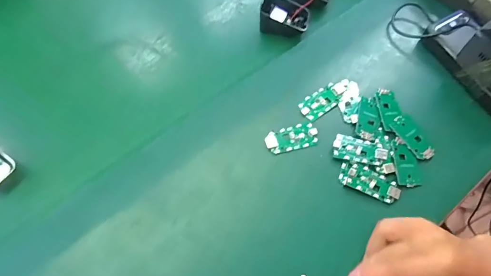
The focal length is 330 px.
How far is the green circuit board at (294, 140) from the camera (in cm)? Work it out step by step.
Edges: (265, 145), (317, 131)
Physical size ≈ 6.6 cm
Size in pixels = √((317 - 265)² + (145 - 131)²) = 54 px
Depth = focal length × physical size / size in pixels = 330 × 6.6 / 54 = 40.3 cm
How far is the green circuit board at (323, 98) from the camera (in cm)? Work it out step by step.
Edges: (302, 114), (349, 81)
Physical size ≈ 7.5 cm
Size in pixels = √((349 - 302)² + (114 - 81)²) = 57 px
Depth = focal length × physical size / size in pixels = 330 × 7.5 / 57 = 43.4 cm
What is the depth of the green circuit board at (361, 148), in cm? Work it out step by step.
Edges: (332, 145), (390, 157)
Physical size ≈ 7.2 cm
Size in pixels = √((390 - 332)² + (157 - 145)²) = 59 px
Depth = focal length × physical size / size in pixels = 330 × 7.2 / 59 = 40.3 cm
